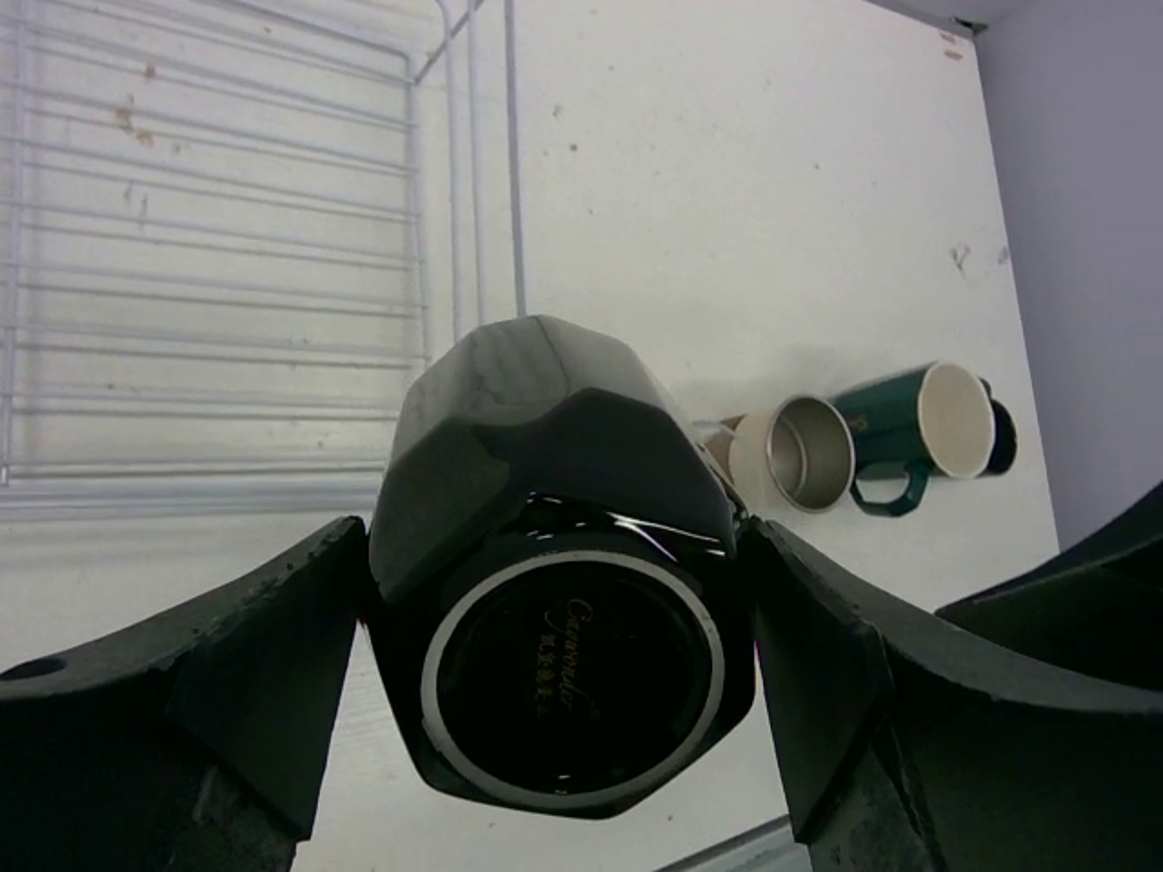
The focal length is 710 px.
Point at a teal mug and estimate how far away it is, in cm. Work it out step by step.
Location: (922, 422)
Edges: (899, 373), (931, 477)
Span in pixels = √((931 − 899)² + (477 − 373)²) = 109 px
Real span ≈ 7.7 cm
Depth = focal length × real span ÷ span in pixels = 710 × 7.7 ÷ 109 = 50.2 cm
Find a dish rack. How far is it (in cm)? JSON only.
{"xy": [215, 295], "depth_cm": 37.4}
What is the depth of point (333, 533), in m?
0.130
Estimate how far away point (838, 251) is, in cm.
62.3
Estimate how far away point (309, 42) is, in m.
0.419
